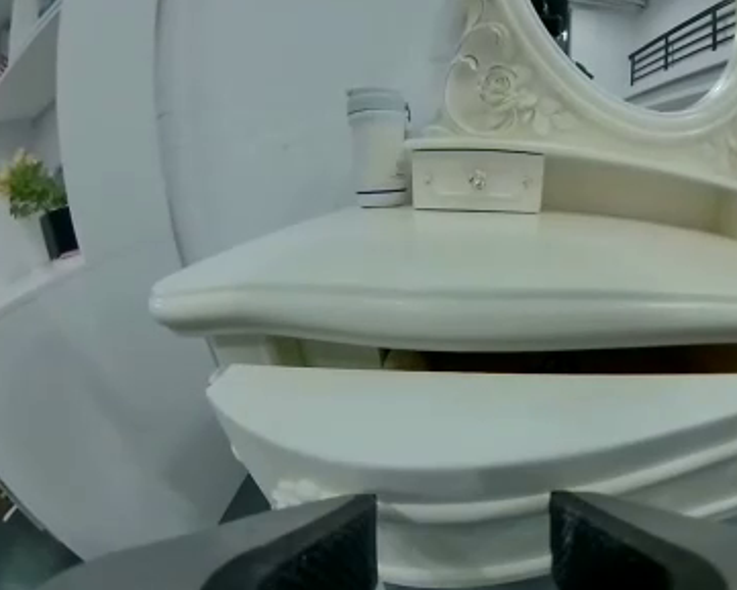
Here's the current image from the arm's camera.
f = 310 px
Looking at this photo, is the point at (356,233) or the point at (233,241) farther from where the picture was taken? Tell me briefly.
=> Looks like the point at (233,241).
I'm trying to tell which is farther from the camera, the point at (280,117) or the point at (388,462). Tell me briefly.
=> Farther: the point at (280,117)
The point at (211,507) and the point at (356,444): which of them is farther from the lens? Tell me briefly.
=> Probably the point at (211,507).
What distance separates the point at (413,115) from the camera? Round it. Tell me briefly.
=> About 50 cm from the camera.
What's the distance between the point at (413,115) and the point at (233,241)? Round it. Tell me briefly.
=> Around 47 cm.
